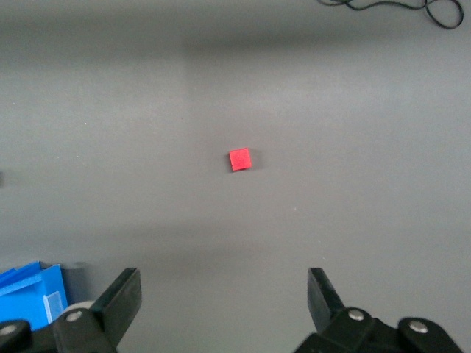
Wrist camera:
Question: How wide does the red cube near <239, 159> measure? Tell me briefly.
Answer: Probably around 1.5 in.

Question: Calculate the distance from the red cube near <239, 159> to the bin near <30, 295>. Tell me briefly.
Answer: I get 20.2 in.

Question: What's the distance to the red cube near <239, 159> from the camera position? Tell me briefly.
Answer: Maybe 21.9 in.

